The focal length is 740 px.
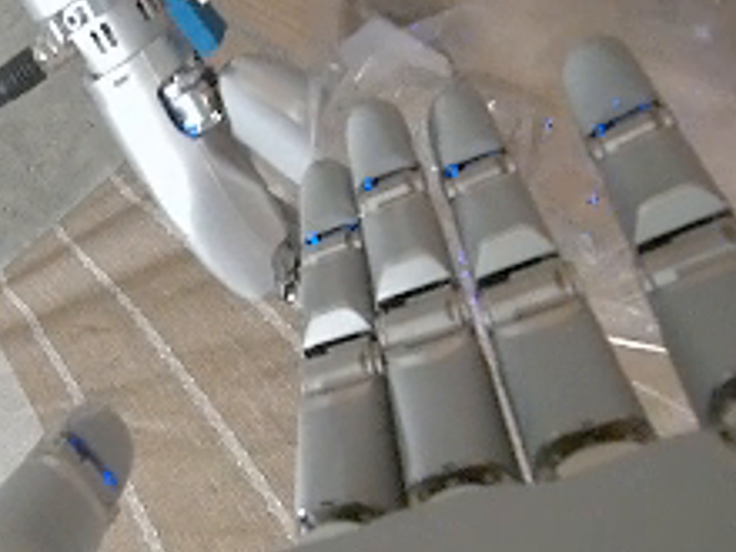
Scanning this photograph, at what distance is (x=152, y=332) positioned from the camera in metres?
0.811

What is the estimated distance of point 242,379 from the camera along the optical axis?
2.351ft

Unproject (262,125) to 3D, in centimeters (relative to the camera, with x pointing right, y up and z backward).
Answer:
(-4.2, 5.2, -28.3)

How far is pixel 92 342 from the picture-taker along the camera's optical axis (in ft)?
2.753

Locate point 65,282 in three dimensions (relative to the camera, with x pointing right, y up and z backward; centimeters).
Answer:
(-41.0, -0.7, -94.3)

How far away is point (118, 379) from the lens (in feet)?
2.573

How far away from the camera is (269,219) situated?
0.302 metres

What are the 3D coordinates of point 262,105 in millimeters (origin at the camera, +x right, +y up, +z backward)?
(-42, 59, -280)

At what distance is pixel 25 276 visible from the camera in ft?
3.246

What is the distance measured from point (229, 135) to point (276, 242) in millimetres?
44

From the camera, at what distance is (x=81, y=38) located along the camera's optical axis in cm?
27.4

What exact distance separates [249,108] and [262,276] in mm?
66

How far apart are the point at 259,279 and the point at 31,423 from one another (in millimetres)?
604

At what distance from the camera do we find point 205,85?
0.286m

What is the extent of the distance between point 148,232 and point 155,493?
0.375 metres

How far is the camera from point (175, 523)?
63.6 cm
